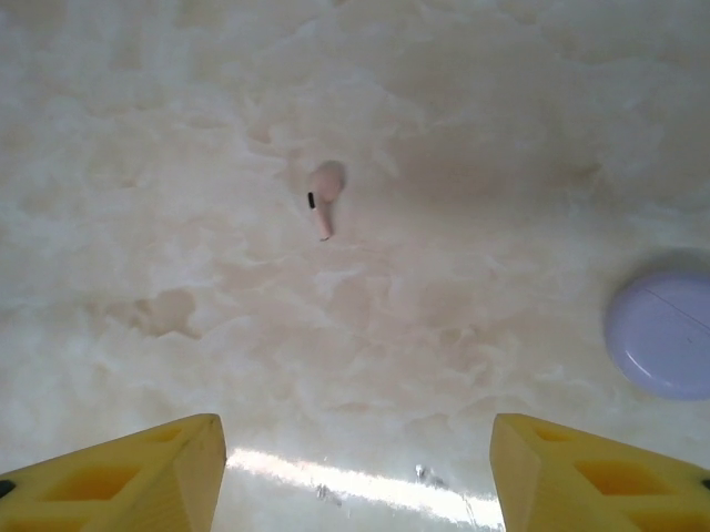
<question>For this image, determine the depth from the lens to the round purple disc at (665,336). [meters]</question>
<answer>Somewhere near 0.161 m.</answer>
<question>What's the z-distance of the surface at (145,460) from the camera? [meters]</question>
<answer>Close to 0.071 m.</answer>
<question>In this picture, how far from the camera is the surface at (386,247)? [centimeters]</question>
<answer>The depth is 20.8 cm.</answer>
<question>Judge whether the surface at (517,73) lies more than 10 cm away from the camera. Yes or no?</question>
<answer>Yes.</answer>
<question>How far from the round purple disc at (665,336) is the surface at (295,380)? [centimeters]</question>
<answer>It comes to 16.0 cm.</answer>
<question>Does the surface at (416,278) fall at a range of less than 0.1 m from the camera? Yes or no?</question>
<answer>No.</answer>
